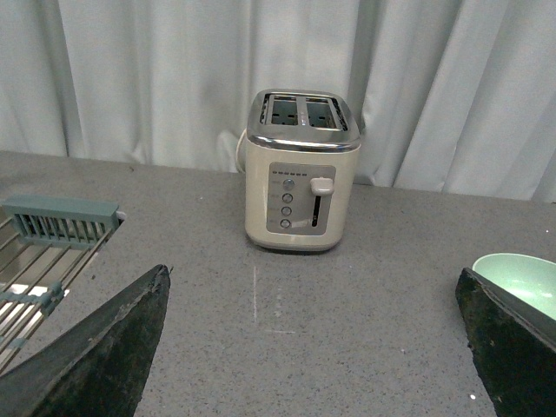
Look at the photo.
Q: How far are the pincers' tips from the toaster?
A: 33.3cm
